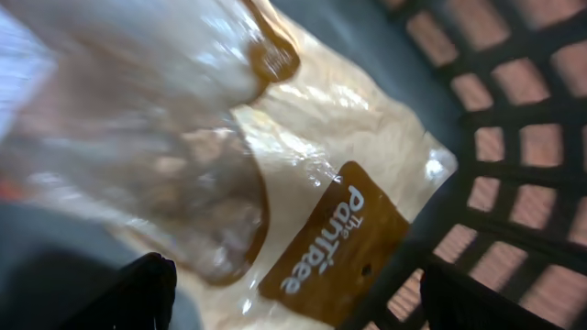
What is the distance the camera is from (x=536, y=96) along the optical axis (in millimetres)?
117

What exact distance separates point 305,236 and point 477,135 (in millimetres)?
103

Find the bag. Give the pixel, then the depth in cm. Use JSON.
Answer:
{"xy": [368, 157], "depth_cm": 13.4}

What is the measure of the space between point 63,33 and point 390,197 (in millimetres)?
146

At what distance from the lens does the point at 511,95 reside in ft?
0.41

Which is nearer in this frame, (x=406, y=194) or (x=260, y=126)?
(x=260, y=126)

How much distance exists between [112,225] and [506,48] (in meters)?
0.18

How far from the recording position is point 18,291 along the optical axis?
131mm

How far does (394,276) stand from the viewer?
0.519ft

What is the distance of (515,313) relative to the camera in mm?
62

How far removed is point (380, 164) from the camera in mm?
138

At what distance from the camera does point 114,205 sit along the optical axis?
0.11 meters

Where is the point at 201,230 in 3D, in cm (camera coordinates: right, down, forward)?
(-3.7, 2.5, 11.7)

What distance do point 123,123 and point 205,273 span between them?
0.219 ft

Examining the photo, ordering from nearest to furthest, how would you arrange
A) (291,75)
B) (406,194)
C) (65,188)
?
(65,188)
(291,75)
(406,194)

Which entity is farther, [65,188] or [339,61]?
[339,61]

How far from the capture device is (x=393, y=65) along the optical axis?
0.504ft

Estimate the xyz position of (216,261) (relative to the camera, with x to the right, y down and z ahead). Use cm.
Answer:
(-3.1, 3.8, 11.9)
